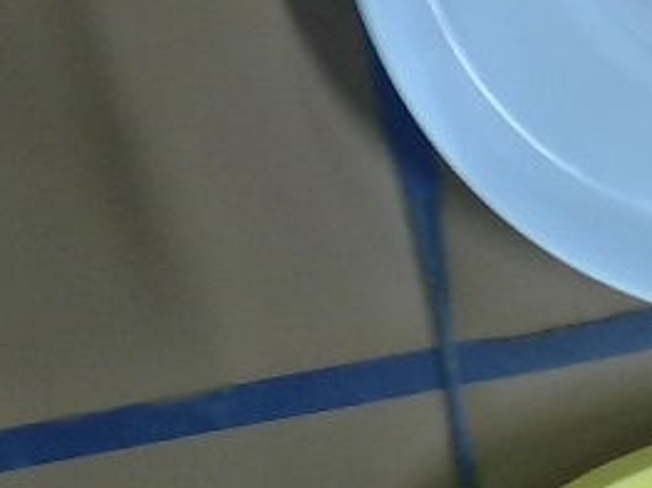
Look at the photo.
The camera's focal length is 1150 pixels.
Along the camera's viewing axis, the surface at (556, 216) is 0.23 metres out.
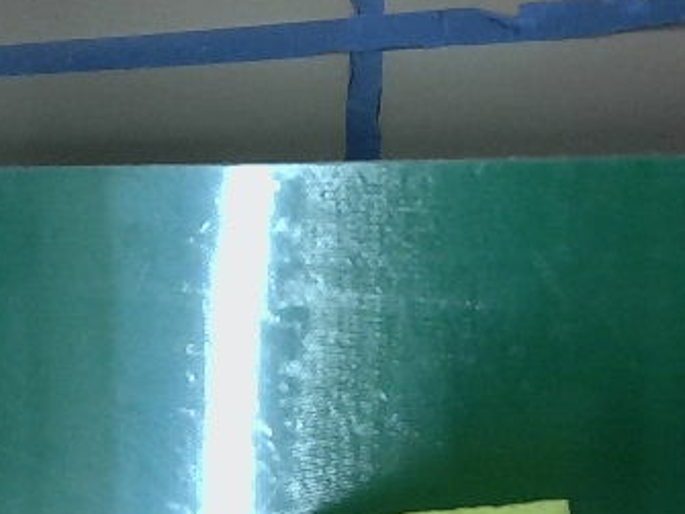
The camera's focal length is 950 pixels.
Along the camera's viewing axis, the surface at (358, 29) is 0.26 metres out.
